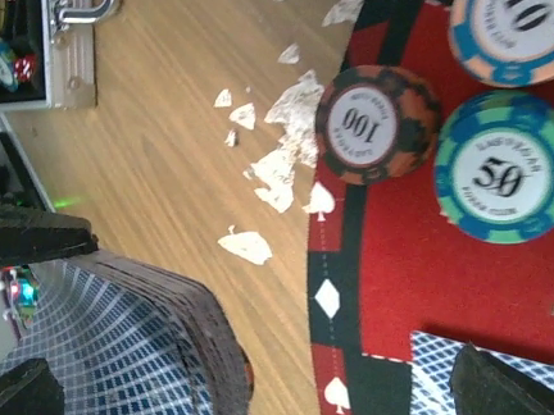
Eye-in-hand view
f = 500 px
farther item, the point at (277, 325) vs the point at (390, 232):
point at (277, 325)
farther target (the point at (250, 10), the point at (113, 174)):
point at (113, 174)
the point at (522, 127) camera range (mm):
143
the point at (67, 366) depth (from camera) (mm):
126
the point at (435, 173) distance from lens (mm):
162
